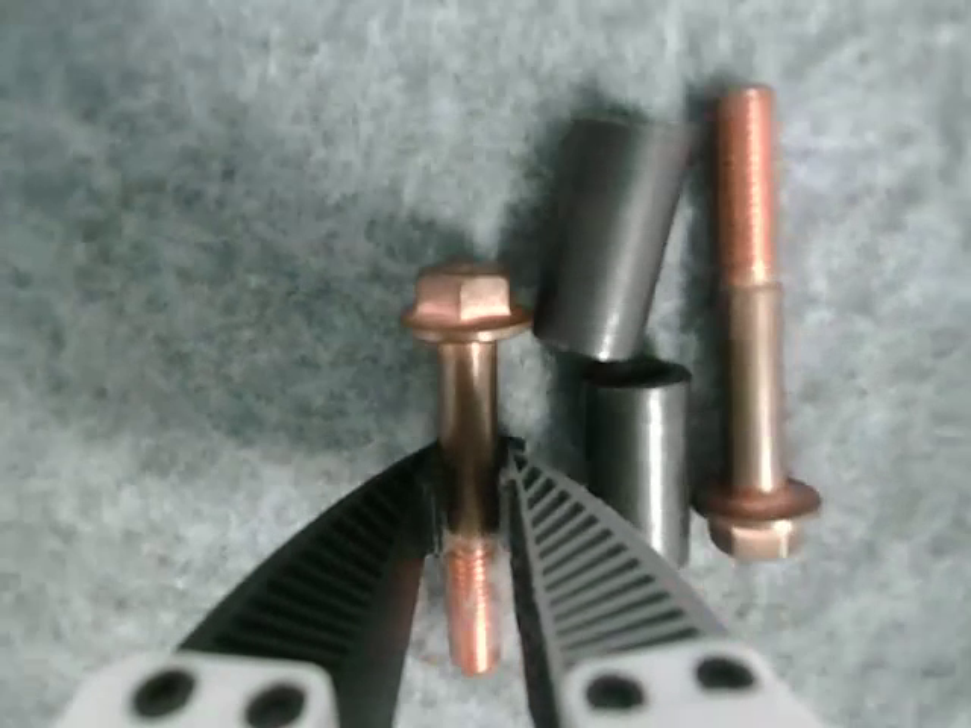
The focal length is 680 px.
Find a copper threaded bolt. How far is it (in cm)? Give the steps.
Position in the image: (756, 511)
Edges: (716, 125), (766, 558)
Apparent size = sqrt((766 - 716)^2 + (558 - 125)^2) = 436 px
Actual size ≈ 7.0 cm
Distance from the camera = focal length * actual size / apparent size = 680 * 7.0 / 436 = 10.9 cm
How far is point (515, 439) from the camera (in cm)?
12.2
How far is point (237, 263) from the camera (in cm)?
11.9
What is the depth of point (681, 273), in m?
0.114
